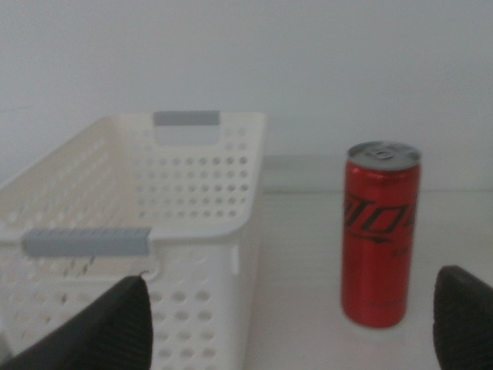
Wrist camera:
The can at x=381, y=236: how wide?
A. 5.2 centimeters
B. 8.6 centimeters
A
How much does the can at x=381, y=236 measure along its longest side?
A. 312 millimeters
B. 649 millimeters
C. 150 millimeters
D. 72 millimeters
C
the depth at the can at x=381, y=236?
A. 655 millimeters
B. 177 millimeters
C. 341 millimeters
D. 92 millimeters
C
